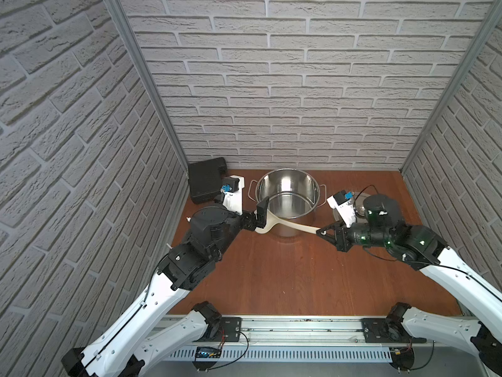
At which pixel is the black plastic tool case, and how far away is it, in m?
(203, 173), 1.134 m
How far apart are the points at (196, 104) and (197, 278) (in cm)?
79.4
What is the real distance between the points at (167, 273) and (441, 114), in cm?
115.1
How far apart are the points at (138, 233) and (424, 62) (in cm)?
126.0
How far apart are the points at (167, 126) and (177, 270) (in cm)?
80.9
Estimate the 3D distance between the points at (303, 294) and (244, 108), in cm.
80.1
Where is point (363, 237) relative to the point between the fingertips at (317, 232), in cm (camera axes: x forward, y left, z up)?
-10.4, -9.4, 0.8
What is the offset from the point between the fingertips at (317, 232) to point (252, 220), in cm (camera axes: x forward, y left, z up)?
-9.3, 17.2, 4.7
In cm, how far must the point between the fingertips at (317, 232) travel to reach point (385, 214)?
22.0
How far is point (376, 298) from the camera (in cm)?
83.4
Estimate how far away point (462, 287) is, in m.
0.417
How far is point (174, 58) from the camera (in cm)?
84.5
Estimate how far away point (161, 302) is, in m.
0.415
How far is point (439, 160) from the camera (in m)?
1.000
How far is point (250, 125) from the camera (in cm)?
107.7
